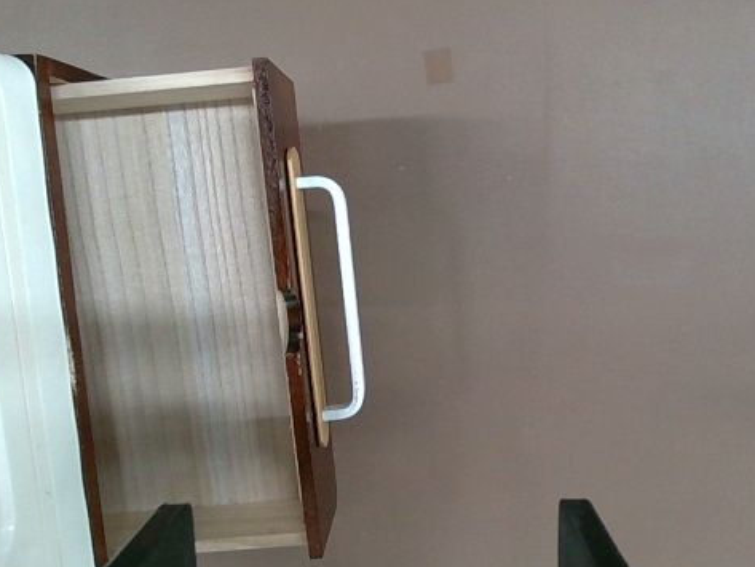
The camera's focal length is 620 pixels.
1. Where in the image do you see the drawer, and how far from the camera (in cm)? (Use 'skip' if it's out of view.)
<173, 305>, 43.0 centimeters
